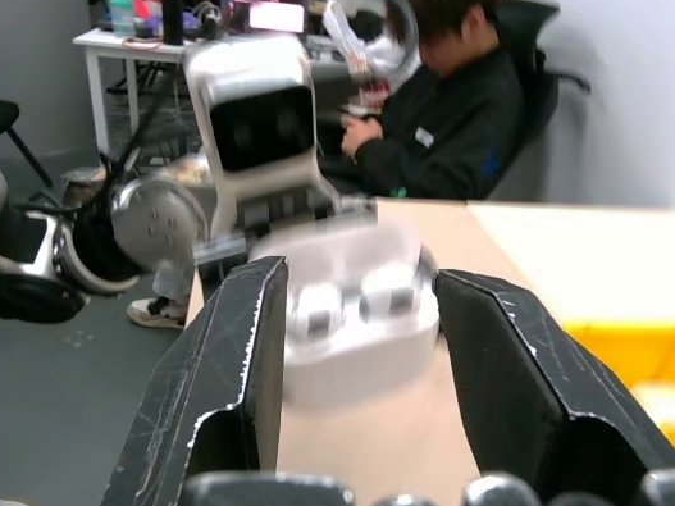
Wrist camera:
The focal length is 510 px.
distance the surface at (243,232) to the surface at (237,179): 0.9 inches.
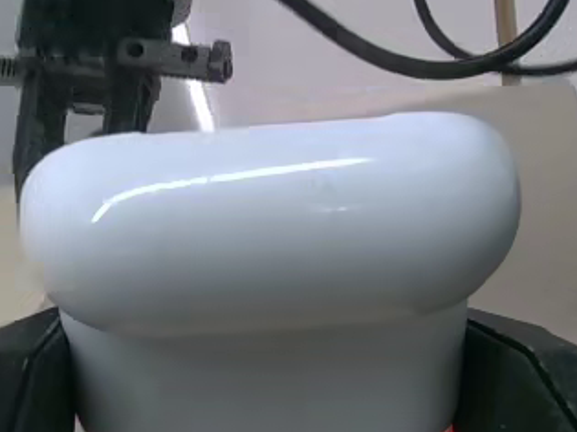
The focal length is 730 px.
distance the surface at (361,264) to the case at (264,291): 0.4 inches.
